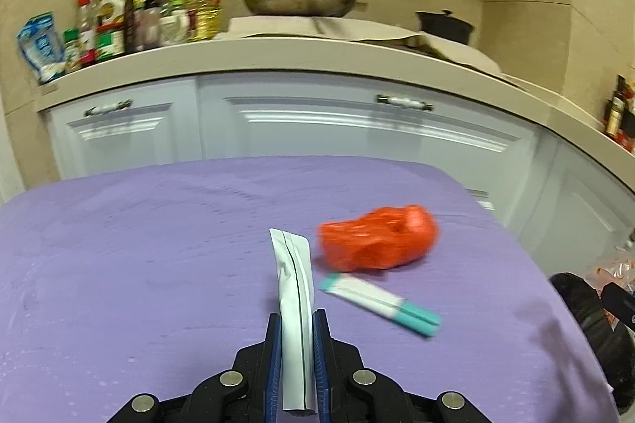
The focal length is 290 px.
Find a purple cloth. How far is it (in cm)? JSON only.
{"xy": [102, 291], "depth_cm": 19.2}
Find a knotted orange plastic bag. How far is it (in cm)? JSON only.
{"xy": [390, 237], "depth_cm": 19.4}
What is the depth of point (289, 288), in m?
0.129
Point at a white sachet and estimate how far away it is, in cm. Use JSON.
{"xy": [291, 248], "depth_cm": 14.7}
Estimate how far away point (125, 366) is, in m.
0.148
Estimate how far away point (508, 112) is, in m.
0.464
